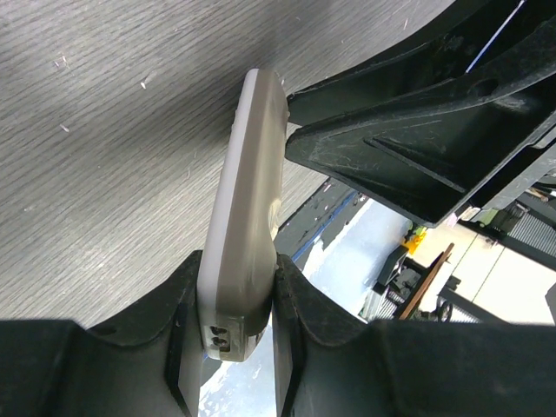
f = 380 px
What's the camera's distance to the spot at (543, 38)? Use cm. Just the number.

13.7

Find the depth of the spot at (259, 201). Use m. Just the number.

0.123

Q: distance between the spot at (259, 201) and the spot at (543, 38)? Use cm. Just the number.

11.3

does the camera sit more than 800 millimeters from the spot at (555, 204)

yes

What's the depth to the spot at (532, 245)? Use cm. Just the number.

416.9

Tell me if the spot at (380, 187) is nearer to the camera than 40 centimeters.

yes

